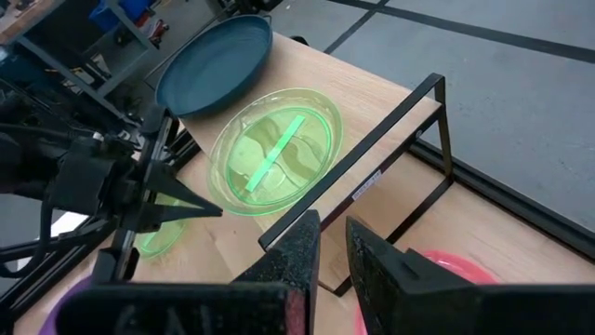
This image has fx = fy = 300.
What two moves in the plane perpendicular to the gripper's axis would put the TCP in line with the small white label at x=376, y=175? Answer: Move the gripper 5.8 centimetres to the right and 4.3 centimetres down.
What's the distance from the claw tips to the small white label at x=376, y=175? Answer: Around 16.8 centimetres, I'd say.
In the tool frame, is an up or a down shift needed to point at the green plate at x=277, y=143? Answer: In gripper coordinates, pointing straight at the green plate at x=277, y=143 requires the gripper to move down.
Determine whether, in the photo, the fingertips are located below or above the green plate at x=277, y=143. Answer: The fingertips appear below the green plate at x=277, y=143 in the photo.
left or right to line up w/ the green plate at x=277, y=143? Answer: Pretty sure it's left.
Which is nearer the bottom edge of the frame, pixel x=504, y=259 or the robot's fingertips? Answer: Pixel x=504, y=259 is closer to the bottom edge than the robot's fingertips.
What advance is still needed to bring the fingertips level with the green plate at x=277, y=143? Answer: I'd say 22.0 centimetres.
